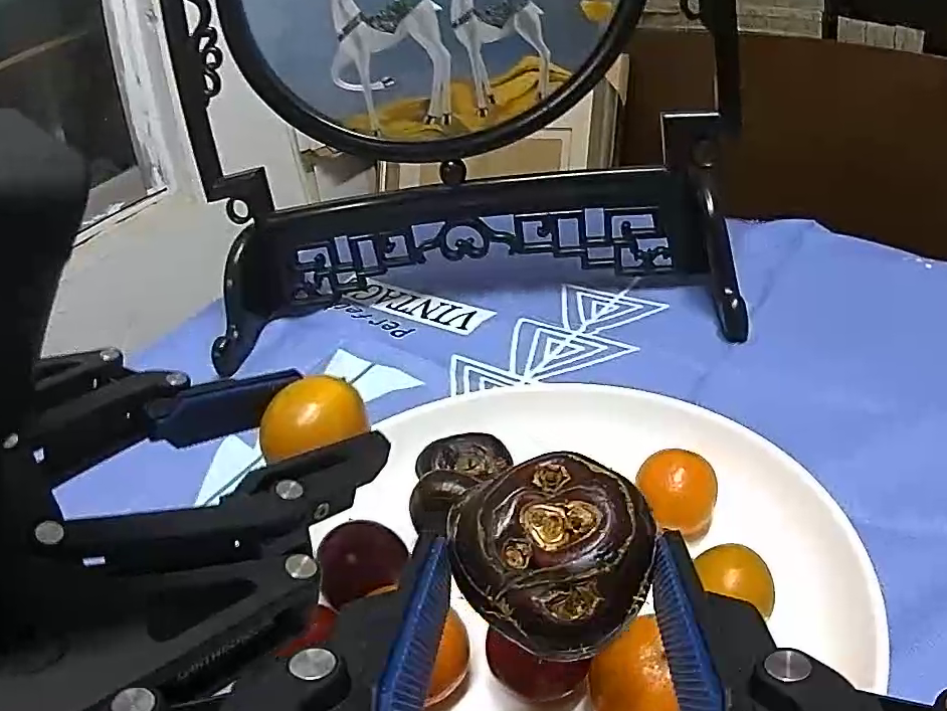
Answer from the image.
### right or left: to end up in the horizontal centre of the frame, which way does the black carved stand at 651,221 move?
left

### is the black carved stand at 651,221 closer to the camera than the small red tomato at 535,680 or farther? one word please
farther

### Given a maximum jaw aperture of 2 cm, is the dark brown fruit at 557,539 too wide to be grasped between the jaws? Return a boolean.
true

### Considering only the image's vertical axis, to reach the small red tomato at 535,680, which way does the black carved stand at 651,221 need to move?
down

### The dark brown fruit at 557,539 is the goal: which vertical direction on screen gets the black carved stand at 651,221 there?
down

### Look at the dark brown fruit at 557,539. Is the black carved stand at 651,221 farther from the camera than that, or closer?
farther

